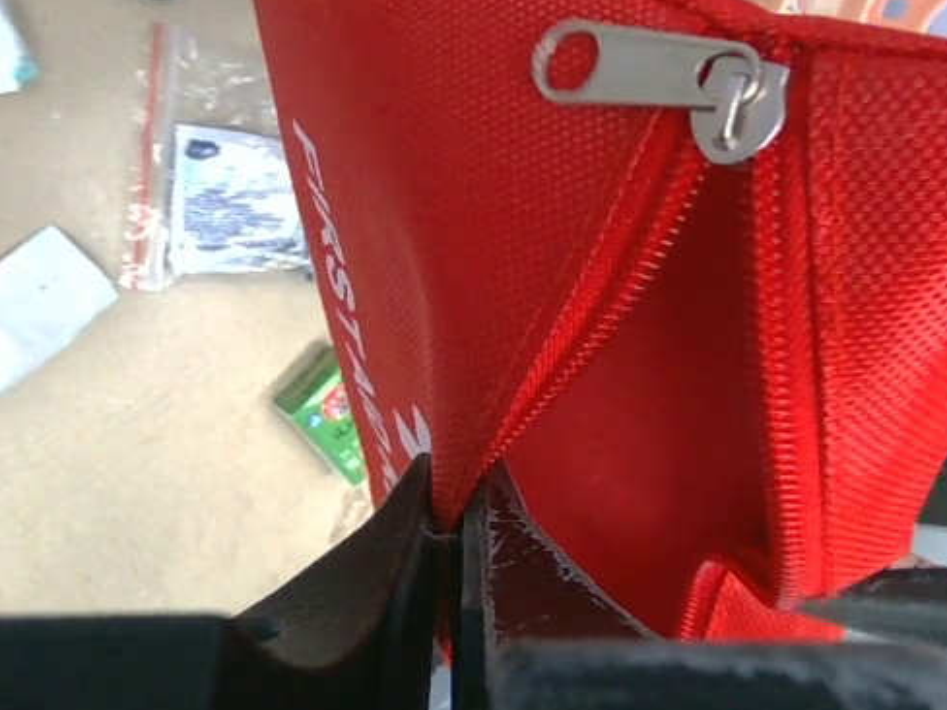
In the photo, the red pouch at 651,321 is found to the right of the gripper.
